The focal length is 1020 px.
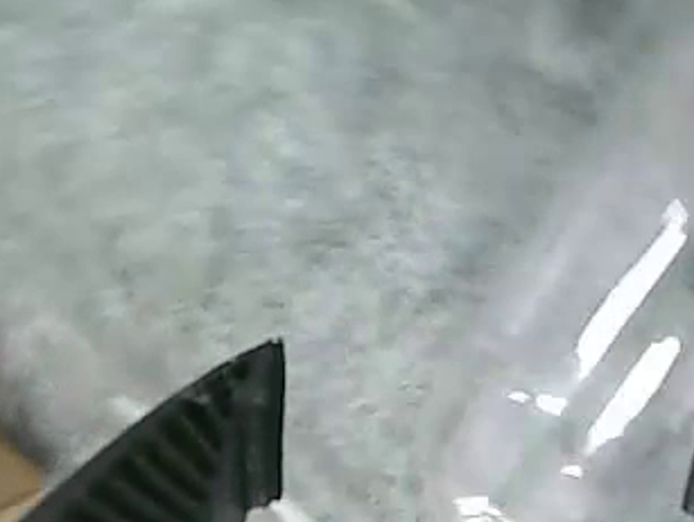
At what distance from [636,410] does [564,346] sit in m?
0.017

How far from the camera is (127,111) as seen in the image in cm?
22.8

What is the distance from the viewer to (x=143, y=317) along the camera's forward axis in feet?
0.765

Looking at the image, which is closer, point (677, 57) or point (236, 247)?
point (677, 57)

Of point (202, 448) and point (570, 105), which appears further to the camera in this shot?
point (570, 105)

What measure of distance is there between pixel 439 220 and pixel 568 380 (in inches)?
1.54

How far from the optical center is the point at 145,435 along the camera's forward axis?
11.1 cm

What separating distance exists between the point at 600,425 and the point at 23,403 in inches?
5.52

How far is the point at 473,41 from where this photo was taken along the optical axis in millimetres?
189

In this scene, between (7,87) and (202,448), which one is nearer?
(202,448)

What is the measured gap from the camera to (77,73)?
23.3 cm

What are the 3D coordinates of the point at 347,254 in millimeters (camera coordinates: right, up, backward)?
(0, 1, -207)

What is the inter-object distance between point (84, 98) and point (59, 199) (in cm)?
2.5

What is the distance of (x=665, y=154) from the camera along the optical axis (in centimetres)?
17.6

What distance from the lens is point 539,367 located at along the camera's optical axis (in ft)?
0.630

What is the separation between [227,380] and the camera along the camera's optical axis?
0.121 m

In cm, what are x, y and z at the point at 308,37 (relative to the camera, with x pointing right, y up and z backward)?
(-0.8, 4.5, -20.5)

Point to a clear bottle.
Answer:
[674, 319]
